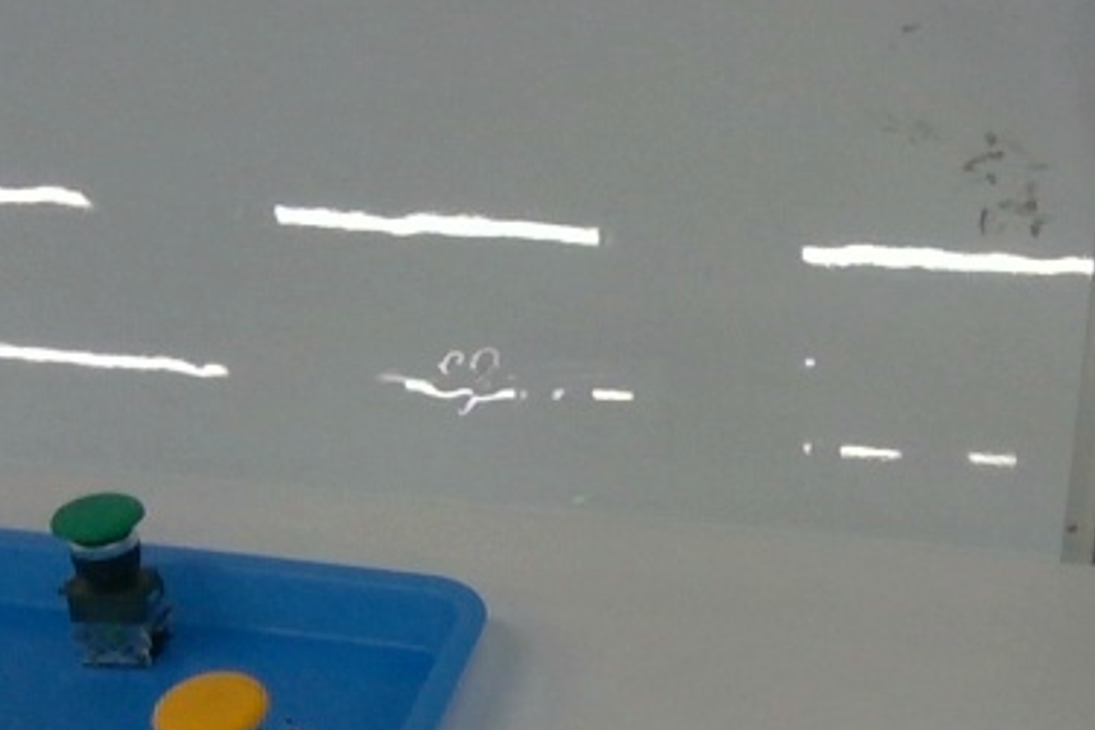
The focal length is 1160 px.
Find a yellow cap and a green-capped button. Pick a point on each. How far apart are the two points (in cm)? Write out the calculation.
Yellow cap: at (214, 711), depth ≈ 40.8 cm
Green-capped button: at (89, 521), depth ≈ 51.0 cm
Difference in the image plane ≈ 12.0 cm
Depth difference = 51.0 − 40.8 = 10.2 cm
Distance = √(difference in the image plane² + depth difference²) = √(12.0² + 10.2²) = 15.7 cm
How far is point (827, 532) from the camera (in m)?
0.703
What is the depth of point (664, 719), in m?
0.541
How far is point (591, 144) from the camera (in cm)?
68.0
